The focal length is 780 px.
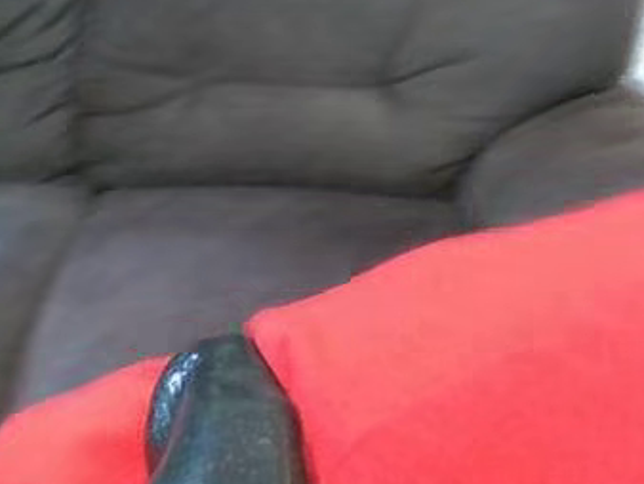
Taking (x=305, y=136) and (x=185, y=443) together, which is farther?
(x=305, y=136)

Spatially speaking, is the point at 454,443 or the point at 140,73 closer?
the point at 454,443

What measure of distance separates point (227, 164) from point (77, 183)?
19.0cm

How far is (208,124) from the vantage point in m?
0.933

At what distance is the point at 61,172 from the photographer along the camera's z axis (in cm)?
94.5

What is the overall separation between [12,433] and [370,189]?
867 mm

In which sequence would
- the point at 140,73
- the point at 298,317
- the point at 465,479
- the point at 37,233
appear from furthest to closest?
the point at 140,73
the point at 37,233
the point at 298,317
the point at 465,479

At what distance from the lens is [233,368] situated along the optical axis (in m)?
0.075

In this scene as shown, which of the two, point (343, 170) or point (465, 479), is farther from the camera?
point (343, 170)

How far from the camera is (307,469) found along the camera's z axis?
0.204 ft

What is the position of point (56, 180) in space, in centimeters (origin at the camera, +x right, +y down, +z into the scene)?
(-33.0, -7.8, 94.1)

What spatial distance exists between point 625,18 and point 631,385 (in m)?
1.026

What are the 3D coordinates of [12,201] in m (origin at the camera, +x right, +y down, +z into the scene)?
(-0.351, -0.048, 0.852)

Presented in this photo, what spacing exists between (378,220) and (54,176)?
0.402 metres

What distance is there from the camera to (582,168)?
84.2cm

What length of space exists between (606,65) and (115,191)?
615 mm

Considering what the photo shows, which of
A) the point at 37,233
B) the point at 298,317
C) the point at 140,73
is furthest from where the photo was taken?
the point at 140,73

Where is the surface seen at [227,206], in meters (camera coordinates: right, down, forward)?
(-0.107, -0.040, 0.872)

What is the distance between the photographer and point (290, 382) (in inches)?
2.94

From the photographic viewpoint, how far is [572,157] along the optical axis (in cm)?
86.7

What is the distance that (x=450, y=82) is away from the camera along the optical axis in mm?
955

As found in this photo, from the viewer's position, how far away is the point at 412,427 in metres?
0.062
